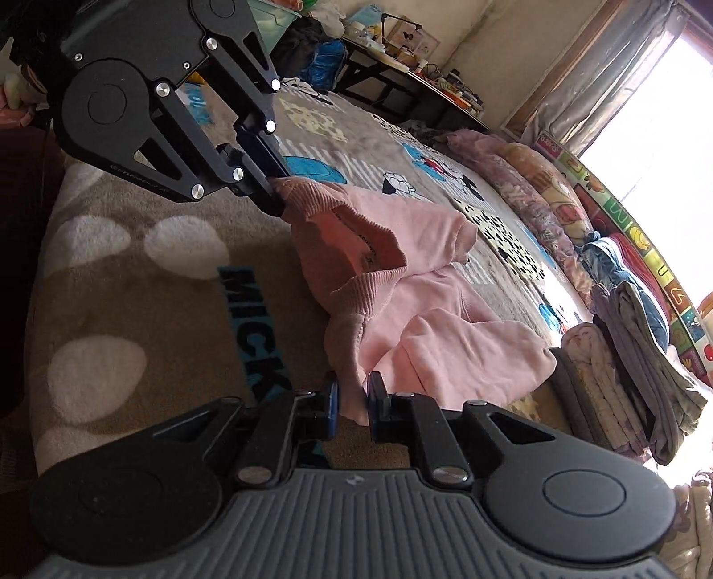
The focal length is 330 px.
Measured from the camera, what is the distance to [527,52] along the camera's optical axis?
56.96 inches

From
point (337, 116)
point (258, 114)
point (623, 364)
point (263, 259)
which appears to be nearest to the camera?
point (258, 114)

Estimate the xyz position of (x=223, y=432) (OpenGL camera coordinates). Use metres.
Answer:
(-0.031, -0.031, -0.071)

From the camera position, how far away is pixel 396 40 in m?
1.559

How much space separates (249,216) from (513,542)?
0.325 metres

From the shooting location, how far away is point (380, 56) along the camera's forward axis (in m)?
1.146

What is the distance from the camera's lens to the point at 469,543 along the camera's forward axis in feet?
0.128

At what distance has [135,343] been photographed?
18.0 centimetres

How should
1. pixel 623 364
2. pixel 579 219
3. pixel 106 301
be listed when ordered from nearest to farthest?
pixel 106 301, pixel 623 364, pixel 579 219

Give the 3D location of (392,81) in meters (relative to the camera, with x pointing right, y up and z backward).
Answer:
(0.275, 1.494, -1.898)

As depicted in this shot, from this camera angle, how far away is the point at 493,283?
542 mm

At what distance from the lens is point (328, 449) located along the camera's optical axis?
0.204 m

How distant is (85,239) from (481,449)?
285 millimetres

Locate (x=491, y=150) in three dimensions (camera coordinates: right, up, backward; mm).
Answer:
(665, 713, -1368)

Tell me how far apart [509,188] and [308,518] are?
146.0 cm

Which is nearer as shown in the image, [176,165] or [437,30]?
[176,165]

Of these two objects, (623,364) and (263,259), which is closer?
(263,259)

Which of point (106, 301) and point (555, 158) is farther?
point (555, 158)

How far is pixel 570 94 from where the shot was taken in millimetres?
1228

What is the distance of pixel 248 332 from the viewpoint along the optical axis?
232 millimetres

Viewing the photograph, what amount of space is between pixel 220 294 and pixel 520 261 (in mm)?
752

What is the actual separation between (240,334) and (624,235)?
5.786 feet

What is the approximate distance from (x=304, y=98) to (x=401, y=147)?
0.310m
